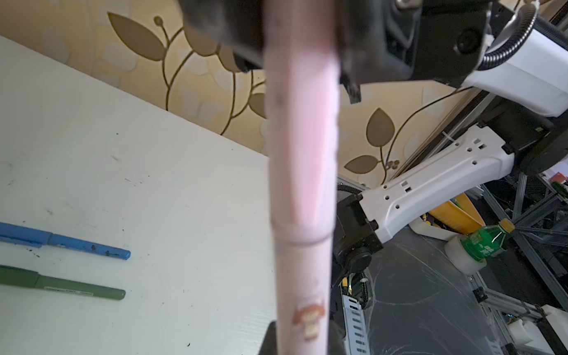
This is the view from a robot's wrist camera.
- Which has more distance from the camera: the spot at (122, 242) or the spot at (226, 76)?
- I think the spot at (226, 76).
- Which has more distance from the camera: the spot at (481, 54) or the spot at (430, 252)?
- I think the spot at (430, 252).
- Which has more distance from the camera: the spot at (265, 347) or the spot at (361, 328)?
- I think the spot at (361, 328).
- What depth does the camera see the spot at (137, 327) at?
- I'd estimate 0.313 m.
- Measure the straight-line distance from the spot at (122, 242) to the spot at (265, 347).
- roughly 0.354 m
